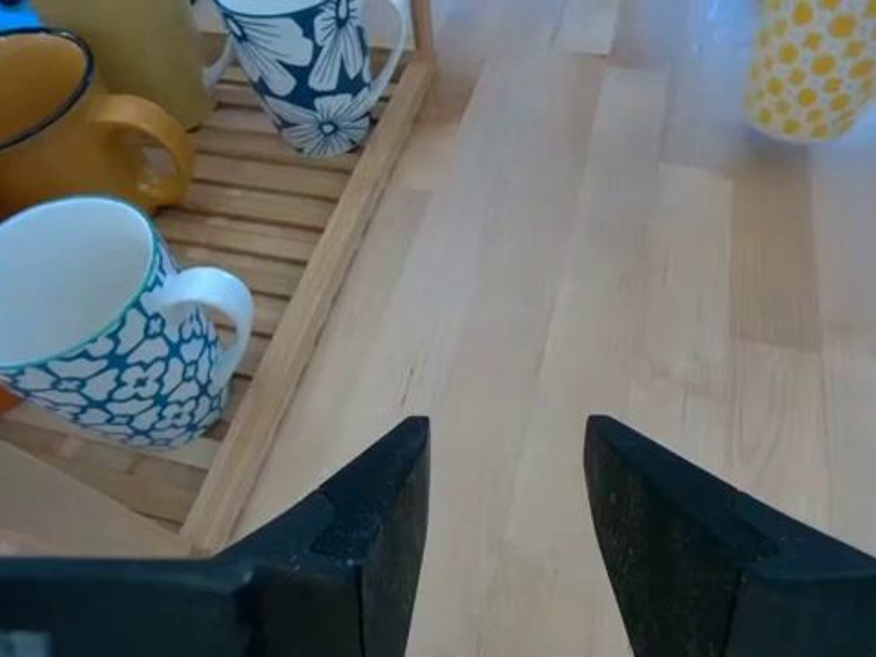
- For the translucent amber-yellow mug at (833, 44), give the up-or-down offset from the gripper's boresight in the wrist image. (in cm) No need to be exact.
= 9 up
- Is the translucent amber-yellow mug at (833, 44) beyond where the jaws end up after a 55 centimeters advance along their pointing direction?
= No
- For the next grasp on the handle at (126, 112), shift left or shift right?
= left
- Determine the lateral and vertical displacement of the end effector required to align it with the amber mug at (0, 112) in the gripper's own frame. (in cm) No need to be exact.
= 28 left, then 6 up
